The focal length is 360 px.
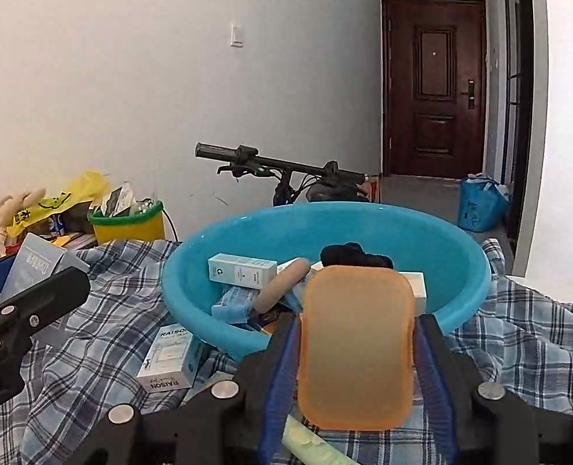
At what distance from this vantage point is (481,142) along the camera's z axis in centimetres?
352.5

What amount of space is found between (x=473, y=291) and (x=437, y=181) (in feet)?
12.854

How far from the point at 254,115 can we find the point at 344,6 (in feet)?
5.240

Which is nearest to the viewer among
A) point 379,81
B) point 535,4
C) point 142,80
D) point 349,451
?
point 349,451

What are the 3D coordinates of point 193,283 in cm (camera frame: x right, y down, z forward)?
(-10.5, 5.6, 38.8)

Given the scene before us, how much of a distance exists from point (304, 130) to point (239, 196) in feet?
2.530

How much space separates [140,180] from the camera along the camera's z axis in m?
1.038

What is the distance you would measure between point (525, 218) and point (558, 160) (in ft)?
1.283

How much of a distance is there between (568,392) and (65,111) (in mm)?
1084

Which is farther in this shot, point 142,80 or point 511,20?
point 511,20

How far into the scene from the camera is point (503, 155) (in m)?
2.688

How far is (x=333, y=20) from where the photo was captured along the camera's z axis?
2243mm

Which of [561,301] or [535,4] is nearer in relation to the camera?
[561,301]

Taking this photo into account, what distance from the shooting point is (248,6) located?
1.348 metres

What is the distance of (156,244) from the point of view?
2.008ft

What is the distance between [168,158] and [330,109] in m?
1.599

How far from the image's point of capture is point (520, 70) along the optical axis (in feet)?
6.275

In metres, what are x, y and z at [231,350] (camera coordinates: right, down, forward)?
(-0.041, 0.084, 0.245)

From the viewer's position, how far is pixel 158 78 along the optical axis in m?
1.022

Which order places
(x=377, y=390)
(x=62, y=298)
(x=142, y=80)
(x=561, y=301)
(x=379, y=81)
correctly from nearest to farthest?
(x=377, y=390) → (x=62, y=298) → (x=561, y=301) → (x=142, y=80) → (x=379, y=81)

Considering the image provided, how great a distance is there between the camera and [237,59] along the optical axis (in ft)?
4.506

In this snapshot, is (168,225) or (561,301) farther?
(168,225)

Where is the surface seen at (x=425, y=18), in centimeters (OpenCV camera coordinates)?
(147.5, -246.3, 329.9)
